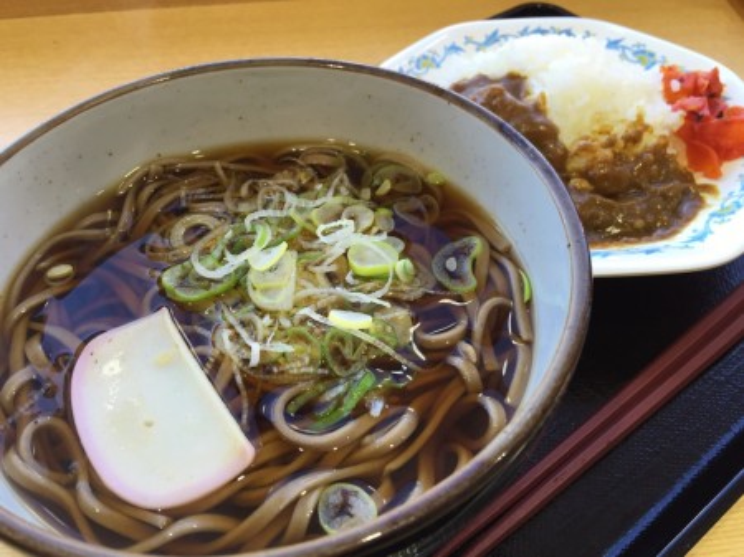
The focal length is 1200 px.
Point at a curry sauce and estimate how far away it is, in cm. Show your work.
Location: (600, 166)
Endpoints: (465, 80), (686, 222)
Size in the image = sqrt((686 - 465)^2 + (222 - 80)^2) = 263 px
Real size ≈ 10.0 cm
Distance from the camera = focal length * real size / size in the image = 1200 * 10.0 / 263 = 45.6 cm
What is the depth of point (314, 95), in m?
0.383
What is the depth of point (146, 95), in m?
0.368
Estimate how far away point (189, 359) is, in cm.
34.2
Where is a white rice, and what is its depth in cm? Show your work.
Location: (579, 83)
Endpoints: (475, 53), (680, 114)
Size in the image = sqrt((680 - 475)^2 + (114 - 53)^2) = 214 px
Real size ≈ 8.5 cm
Distance from the camera = focal length * real size / size in the image = 1200 * 8.5 / 214 = 47.7 cm
